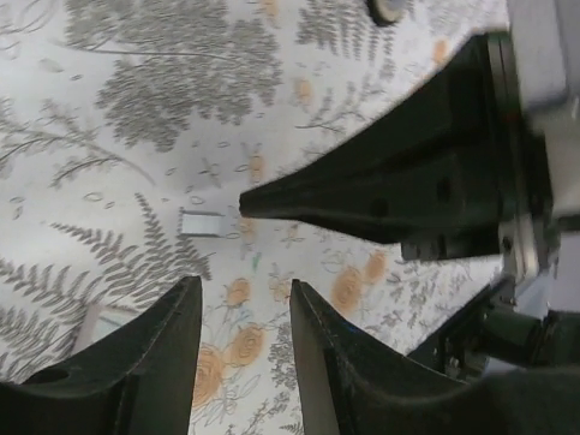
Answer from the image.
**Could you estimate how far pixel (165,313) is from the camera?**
Pixel (165,313) lies at roughly 10.6cm from the camera.

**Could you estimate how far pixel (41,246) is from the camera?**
Pixel (41,246) lies at roughly 19.9cm from the camera.

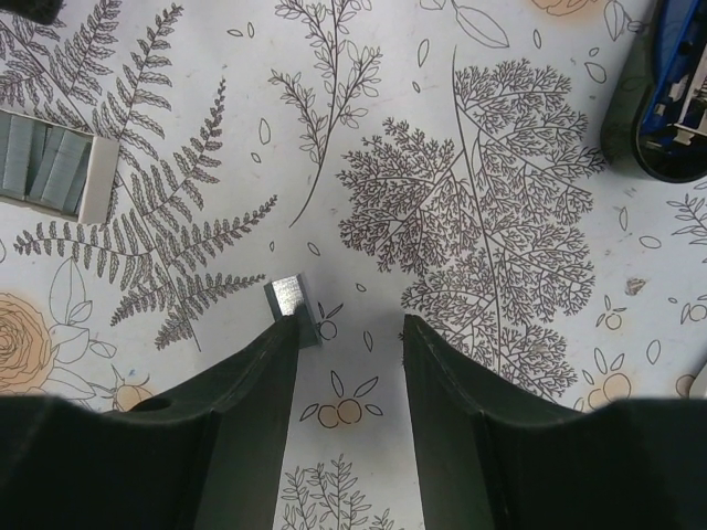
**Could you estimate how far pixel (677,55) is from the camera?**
Pixel (677,55) lies at roughly 11.6cm from the camera.

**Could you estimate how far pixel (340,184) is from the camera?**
Pixel (340,184) lies at roughly 15.0cm from the camera.

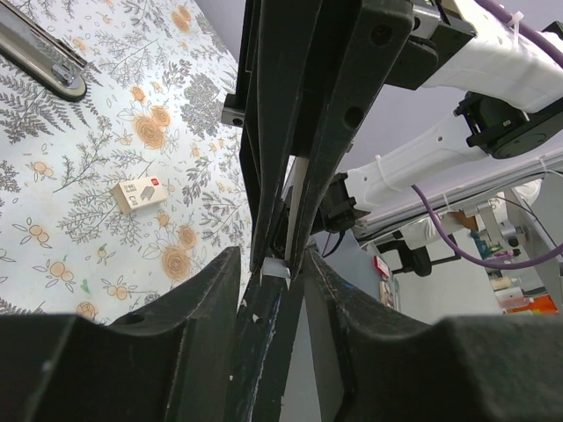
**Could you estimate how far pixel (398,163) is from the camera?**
Pixel (398,163) lies at roughly 49.7cm from the camera.

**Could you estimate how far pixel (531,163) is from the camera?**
Pixel (531,163) lies at roughly 74.1cm from the camera.

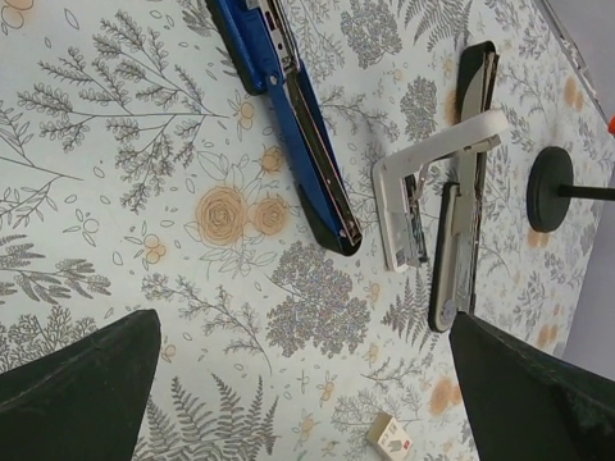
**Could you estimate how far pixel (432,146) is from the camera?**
Pixel (432,146) lies at roughly 37.5cm from the camera.

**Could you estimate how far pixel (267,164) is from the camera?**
Pixel (267,164) lies at roughly 35.3cm from the camera.

